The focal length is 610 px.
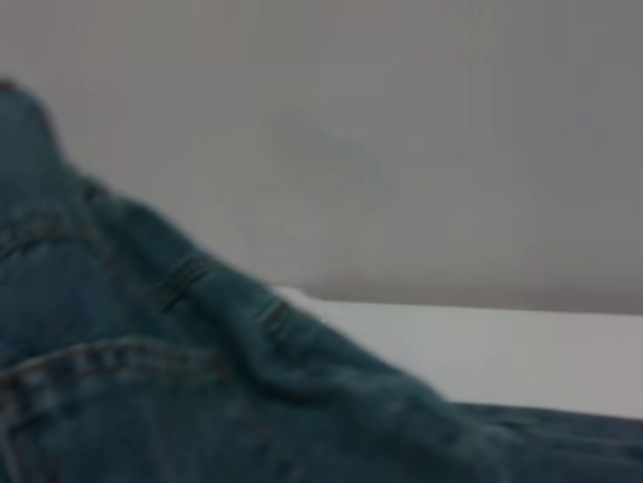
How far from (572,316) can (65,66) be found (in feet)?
1.258

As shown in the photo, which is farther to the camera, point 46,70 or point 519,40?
point 46,70

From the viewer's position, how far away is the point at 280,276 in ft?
1.555

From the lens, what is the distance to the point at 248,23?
15.27 inches

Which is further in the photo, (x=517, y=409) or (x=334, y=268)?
(x=334, y=268)

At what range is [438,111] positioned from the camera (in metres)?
0.364

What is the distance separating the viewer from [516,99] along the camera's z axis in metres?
0.343

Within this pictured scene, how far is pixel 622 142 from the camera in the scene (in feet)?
1.080

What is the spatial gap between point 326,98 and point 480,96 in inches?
3.85

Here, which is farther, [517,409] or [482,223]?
[482,223]

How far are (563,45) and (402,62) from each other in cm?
8.8

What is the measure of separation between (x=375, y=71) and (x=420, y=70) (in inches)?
1.11

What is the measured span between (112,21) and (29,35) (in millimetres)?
76

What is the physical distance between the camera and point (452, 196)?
1.266ft

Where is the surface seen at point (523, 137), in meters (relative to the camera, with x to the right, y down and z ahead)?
(0.112, -0.061, 0.351)

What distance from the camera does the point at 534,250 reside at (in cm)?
37.7

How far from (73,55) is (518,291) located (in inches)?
13.69

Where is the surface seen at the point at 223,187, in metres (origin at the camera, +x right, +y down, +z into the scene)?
(-0.079, -0.041, 0.456)

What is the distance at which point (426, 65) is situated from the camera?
1.164ft

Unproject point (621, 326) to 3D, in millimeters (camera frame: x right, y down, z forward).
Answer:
(160, 46, 336)

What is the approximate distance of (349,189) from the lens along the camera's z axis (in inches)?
16.32
